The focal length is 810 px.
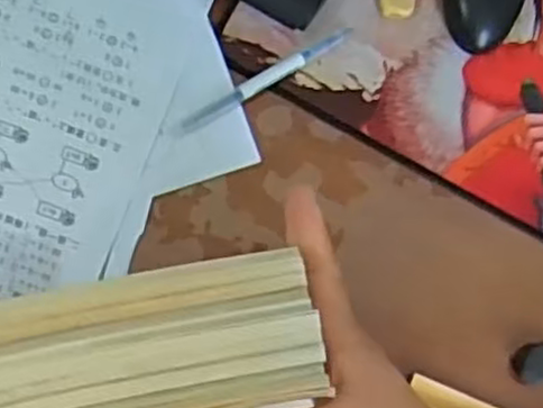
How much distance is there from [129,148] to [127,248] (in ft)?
0.211

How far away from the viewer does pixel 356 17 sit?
0.559 metres

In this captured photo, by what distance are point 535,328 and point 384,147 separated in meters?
0.160

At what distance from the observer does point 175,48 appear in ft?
1.762

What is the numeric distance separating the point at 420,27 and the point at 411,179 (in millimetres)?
106

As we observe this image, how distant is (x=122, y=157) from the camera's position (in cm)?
52.0

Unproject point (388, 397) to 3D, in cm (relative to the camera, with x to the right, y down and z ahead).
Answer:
(5.6, 9.2, 37.5)

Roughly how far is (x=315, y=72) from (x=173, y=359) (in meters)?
0.256

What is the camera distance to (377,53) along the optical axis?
55.6 cm

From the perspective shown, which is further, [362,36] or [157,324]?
[362,36]

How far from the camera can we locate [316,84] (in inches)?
21.61

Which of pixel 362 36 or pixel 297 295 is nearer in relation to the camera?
pixel 297 295

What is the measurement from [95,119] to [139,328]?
202 millimetres

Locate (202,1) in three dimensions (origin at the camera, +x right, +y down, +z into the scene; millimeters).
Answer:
(-45, -132, 546)

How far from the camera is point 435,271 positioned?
1.786 feet

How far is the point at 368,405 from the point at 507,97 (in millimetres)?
279

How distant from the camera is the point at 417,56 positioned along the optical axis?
56.0cm

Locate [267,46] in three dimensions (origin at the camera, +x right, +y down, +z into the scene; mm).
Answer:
(-2, -104, 551)

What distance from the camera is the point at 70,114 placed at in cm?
52.1

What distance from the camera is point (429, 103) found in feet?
1.819

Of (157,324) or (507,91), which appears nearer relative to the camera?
(157,324)
